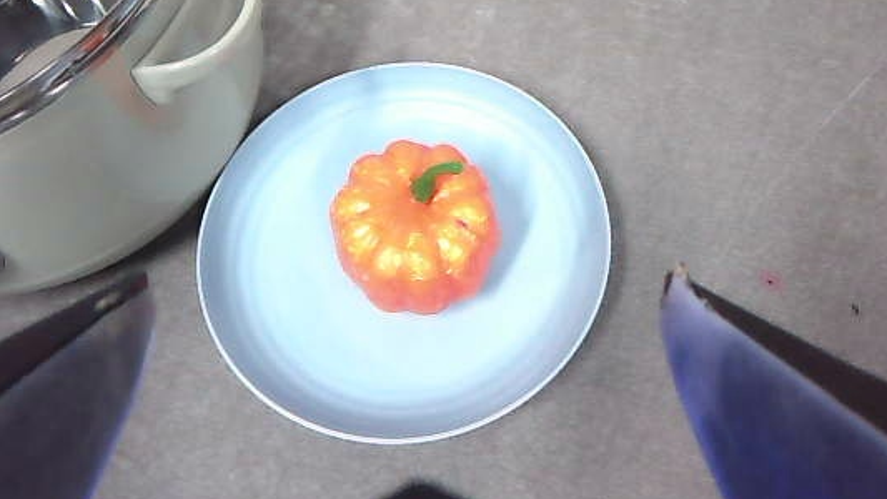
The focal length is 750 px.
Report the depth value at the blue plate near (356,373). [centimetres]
34.8 cm

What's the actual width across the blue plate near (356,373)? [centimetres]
19.5 cm

